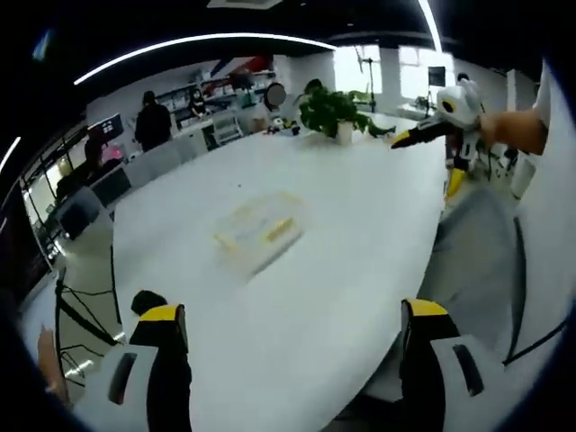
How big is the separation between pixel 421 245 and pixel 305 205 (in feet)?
1.000

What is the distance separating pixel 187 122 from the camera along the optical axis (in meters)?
3.647

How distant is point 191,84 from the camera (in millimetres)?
3340

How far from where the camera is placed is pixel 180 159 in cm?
95.4

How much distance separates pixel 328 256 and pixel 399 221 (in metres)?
0.207

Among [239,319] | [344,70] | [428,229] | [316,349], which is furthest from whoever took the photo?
[344,70]

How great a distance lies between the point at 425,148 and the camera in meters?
0.817

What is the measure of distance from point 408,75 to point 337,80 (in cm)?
222.7

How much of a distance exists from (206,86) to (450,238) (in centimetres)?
532.4

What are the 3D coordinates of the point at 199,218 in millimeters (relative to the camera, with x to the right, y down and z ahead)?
(-272, 4, 508)

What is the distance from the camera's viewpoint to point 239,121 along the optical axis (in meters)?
2.355

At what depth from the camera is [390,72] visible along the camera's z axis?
3.808 metres

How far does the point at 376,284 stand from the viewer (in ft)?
0.974

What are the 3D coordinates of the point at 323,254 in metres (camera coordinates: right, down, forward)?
(0.060, 0.073, 0.368)

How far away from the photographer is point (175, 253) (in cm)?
40.3

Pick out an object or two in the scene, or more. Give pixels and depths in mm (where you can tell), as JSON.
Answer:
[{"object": "white worktop", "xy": [342, 270], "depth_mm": 332}, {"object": "clear container", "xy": [257, 231]}]

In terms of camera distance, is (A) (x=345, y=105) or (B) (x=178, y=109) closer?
(A) (x=345, y=105)

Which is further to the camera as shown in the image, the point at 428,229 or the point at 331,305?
the point at 428,229
